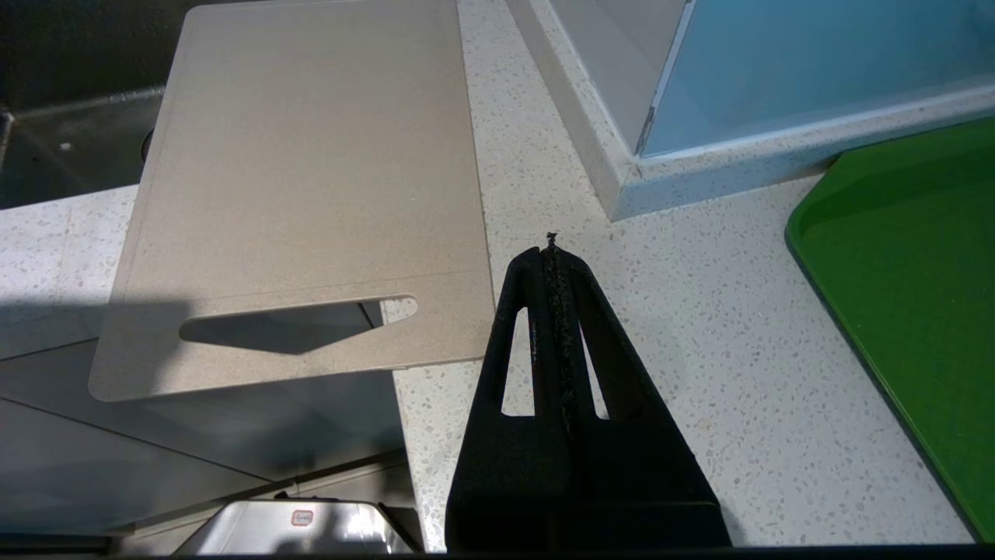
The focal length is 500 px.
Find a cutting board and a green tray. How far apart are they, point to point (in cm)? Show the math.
Cutting board: at (308, 201), depth ≈ 37.2 cm
Green tray: at (892, 220), depth ≈ 36.3 cm
Offset in the image plane ≈ 43.2 cm
Depth offset = 37.2 - 36.3 = 0.9 cm
Straight-line distance = √(offset in the image plane² + depth offset²) = √(43.2² + 0.9²) = 43.2 cm
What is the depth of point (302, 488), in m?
1.111
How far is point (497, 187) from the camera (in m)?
0.379
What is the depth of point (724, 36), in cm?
26.4
